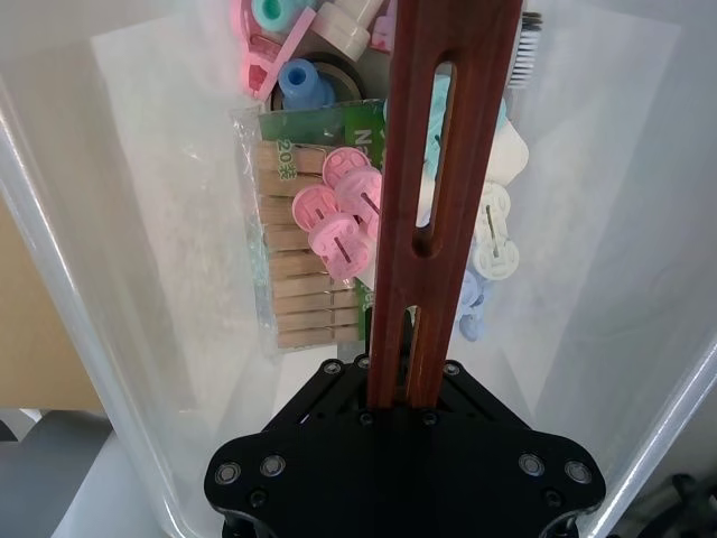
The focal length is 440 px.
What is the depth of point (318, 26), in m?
0.200
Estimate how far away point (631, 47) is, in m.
0.220
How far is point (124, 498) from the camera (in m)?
0.507
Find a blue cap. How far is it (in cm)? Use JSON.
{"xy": [305, 90], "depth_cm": 20.8}
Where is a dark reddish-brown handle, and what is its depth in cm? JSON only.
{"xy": [468, 34], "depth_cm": 7.5}
